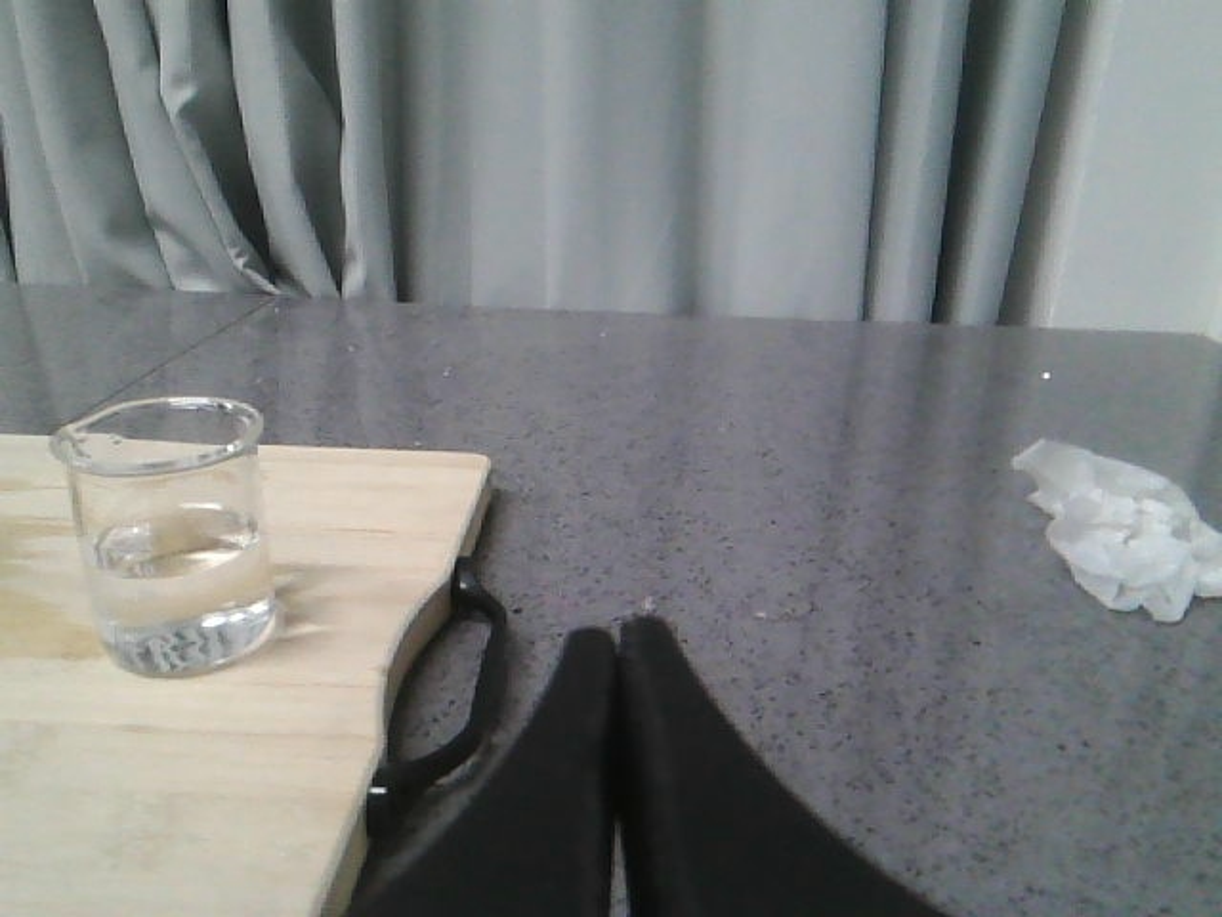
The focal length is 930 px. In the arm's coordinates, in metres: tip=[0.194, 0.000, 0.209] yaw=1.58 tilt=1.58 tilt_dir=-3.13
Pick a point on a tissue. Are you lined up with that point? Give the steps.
Tissue: pixel (1131, 535)
Where the gripper would land if lowered vertically: below the image
Gap right in the image: about 0.186 m
Gap up in the image: about 0.204 m
Image right, in the arm's axes = (cos(yaw), sin(yaw)) = (cos(1.58), sin(1.58)) = (-0.009, 1.000)
Image up, in the arm's axes = (-sin(yaw), cos(yaw)) = (-1.000, -0.009)
Move = gap right * image right + gap up * image up = 0.186 * (-0.009, 1.000) + 0.204 * (-1.000, -0.009) = (-0.206, 0.184) m
New position = tip + move = (0.194, 0.000) + (-0.206, 0.184) = (-0.012, 0.184) m
Length of the move = sqrt((-0.206)^2 + 0.184^2) = 0.276 m
Lined up (within 0.02 m)? 0.276 >= 0.02, so no
